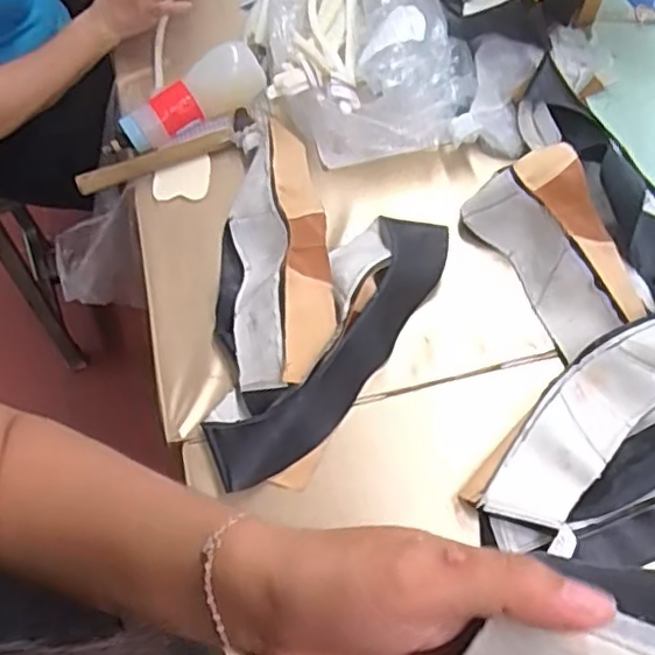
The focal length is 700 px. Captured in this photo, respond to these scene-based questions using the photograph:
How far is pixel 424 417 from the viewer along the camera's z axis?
702 mm

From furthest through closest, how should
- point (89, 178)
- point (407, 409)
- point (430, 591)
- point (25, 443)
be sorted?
1. point (89, 178)
2. point (407, 409)
3. point (25, 443)
4. point (430, 591)

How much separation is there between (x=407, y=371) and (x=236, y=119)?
0.372 metres

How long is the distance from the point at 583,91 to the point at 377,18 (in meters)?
0.253

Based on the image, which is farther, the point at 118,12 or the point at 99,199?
the point at 99,199

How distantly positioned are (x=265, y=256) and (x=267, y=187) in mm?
74

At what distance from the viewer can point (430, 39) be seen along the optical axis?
0.776 metres

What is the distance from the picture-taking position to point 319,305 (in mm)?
696

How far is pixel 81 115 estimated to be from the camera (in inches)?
37.26

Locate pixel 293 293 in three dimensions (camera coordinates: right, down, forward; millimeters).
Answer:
(-33, -33, 686)

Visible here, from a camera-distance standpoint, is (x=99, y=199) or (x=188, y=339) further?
(x=99, y=199)

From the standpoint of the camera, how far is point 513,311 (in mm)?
728

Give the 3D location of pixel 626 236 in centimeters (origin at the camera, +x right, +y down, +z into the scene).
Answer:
(30.8, -9.4, 71.3)

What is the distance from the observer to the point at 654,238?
70.8cm

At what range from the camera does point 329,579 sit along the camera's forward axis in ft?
0.717

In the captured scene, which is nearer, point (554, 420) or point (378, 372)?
point (554, 420)

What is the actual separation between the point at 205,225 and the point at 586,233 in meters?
0.415

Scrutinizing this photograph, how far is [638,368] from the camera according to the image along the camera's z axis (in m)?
0.649

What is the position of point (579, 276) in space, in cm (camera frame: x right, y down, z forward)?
(25.0, -5.0, 68.8)

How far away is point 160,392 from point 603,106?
0.601 m

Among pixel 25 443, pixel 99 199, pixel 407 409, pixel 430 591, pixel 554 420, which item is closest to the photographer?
pixel 430 591

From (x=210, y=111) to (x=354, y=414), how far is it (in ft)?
1.375

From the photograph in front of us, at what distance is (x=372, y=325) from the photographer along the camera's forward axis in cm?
70.9
